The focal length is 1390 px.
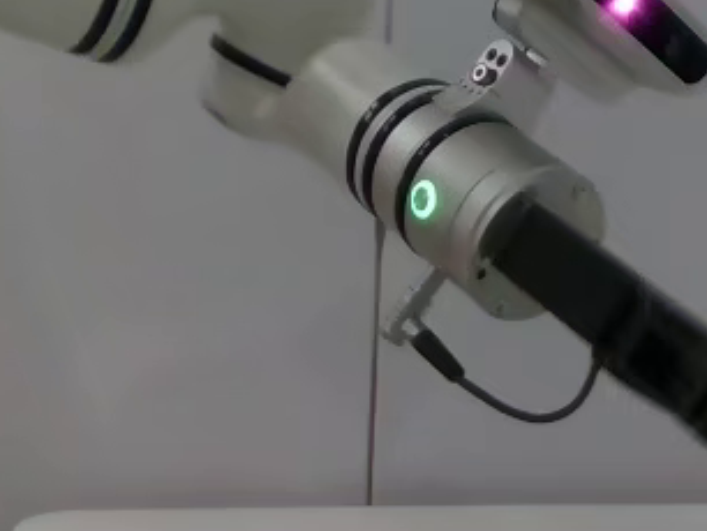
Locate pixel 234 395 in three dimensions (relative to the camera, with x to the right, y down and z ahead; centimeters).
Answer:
(-6.1, 6.7, 72.6)

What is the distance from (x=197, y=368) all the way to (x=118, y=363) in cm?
3.9

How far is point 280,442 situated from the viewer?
73.4 centimetres

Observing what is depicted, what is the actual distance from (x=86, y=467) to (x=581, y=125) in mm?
307

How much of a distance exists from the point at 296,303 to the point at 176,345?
0.208ft

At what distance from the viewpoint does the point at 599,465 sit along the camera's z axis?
758mm

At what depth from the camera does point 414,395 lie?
0.737 metres

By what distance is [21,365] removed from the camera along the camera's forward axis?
0.709 metres

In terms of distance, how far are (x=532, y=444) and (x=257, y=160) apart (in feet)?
0.698

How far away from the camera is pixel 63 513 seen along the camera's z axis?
725 millimetres

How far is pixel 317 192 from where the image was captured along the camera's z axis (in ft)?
2.326

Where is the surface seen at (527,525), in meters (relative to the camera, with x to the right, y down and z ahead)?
(0.092, 0.137, 0.735)

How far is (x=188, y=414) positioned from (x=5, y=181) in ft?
0.483

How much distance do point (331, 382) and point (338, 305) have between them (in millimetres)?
41

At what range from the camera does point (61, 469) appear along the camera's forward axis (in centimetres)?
72.1

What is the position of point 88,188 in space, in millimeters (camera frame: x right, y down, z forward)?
(-128, -38, 696)

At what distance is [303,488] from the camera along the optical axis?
29.30 inches

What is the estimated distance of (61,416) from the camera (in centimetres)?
71.6
